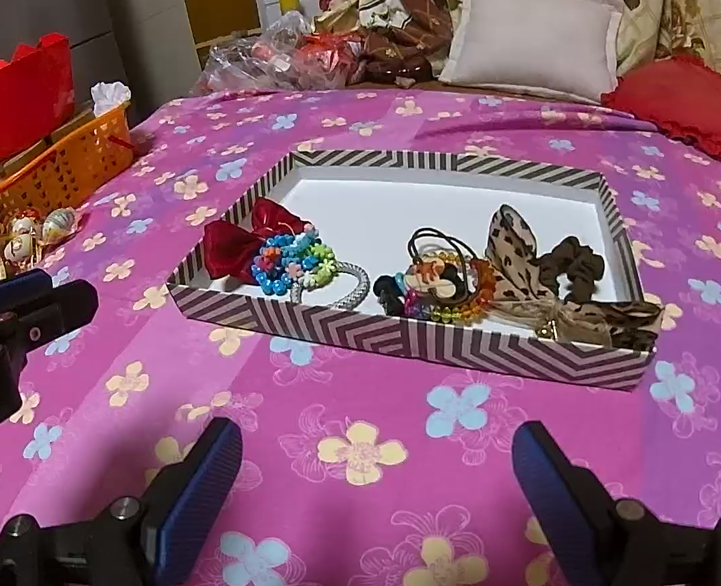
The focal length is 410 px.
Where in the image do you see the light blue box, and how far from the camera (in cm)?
I don't see any light blue box in this image.
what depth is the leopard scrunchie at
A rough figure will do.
25 cm or so.
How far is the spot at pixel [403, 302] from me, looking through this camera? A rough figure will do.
Roughly 26 cm.
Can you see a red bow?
yes
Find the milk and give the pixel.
I can't see the milk here.
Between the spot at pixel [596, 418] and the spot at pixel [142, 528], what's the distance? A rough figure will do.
That's roughly 22 cm.
